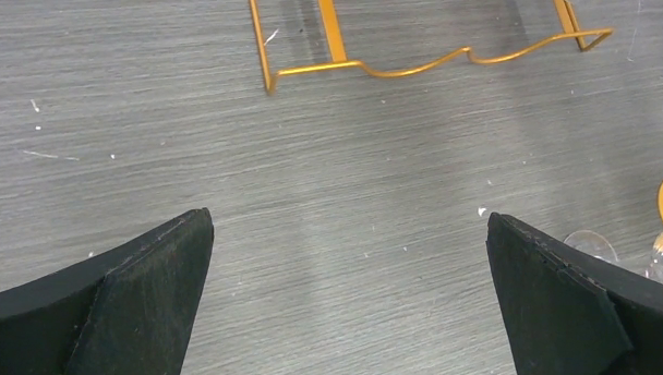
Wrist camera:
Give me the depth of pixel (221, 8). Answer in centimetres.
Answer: 40.6 cm.
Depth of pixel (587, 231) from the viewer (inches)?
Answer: 17.3 in.
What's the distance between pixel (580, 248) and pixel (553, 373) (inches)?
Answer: 15.0 in.
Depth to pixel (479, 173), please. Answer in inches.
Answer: 16.8 in.
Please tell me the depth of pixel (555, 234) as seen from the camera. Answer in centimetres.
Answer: 43.0 cm.
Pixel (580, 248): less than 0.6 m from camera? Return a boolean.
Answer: True
